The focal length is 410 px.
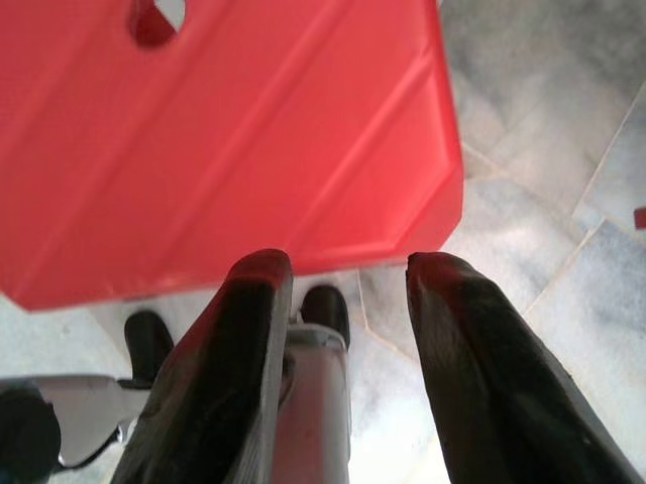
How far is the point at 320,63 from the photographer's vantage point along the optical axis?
171 millimetres

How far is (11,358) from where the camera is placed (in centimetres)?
65.1

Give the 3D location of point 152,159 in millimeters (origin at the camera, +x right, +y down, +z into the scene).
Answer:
(-76, -35, 181)

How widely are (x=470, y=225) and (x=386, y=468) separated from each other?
0.38 meters

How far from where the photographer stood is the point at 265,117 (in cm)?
17.4

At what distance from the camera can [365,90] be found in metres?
0.17

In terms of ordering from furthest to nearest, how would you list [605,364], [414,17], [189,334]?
1. [605,364]
2. [414,17]
3. [189,334]

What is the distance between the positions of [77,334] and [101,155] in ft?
1.88

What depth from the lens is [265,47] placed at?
0.571 ft

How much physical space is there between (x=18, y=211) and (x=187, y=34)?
0.11 m

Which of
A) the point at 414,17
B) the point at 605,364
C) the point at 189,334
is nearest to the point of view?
the point at 189,334

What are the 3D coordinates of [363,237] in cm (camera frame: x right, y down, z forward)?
(1.7, -0.1, 16.9)

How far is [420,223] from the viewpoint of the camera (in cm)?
16.9

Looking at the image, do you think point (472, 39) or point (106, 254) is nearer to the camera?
point (106, 254)

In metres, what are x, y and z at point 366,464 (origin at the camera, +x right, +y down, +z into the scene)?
(0.066, 0.336, 0.604)

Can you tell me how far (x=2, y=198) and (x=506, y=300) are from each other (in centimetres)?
22.1

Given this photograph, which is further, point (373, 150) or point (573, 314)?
point (573, 314)

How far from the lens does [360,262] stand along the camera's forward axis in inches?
6.75

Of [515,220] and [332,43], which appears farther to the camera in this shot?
[515,220]

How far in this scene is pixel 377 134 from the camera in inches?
6.61

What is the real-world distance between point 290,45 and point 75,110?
103 millimetres

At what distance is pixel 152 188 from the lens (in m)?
0.18

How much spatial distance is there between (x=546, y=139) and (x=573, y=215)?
11.4 centimetres
